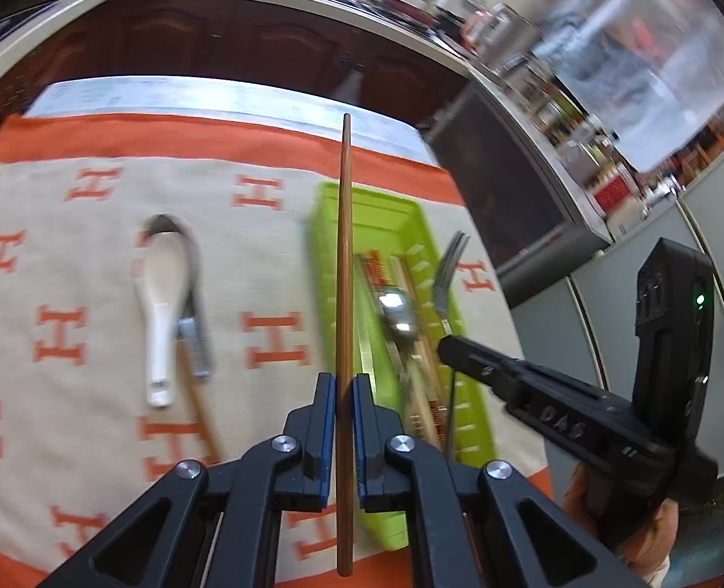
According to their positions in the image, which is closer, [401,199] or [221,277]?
[221,277]

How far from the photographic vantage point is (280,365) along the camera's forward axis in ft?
0.715

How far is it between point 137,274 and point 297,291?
13.1 centimetres

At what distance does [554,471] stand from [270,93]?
88.0cm

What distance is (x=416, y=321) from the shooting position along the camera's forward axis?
275 mm

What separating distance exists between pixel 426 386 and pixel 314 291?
125 mm

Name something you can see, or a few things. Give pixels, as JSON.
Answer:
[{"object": "table", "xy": [72, 363]}, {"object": "long brown wooden chopstick", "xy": [346, 281]}]

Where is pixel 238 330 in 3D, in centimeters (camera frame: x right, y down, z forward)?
(-8.9, 2.7, 21.4)

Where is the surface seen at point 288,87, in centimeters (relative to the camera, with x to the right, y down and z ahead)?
(-19.9, -58.4, 73.2)

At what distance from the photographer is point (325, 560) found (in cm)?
16.0

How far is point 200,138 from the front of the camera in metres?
0.276

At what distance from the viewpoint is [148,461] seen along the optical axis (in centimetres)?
14.3

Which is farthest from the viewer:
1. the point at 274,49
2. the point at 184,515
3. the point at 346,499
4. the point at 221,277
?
the point at 274,49

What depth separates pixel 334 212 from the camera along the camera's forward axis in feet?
0.957

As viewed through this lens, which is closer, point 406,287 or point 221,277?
point 221,277

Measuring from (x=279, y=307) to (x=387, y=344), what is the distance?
95mm

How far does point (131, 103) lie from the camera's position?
10.22 inches

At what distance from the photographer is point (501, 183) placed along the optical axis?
2.411ft
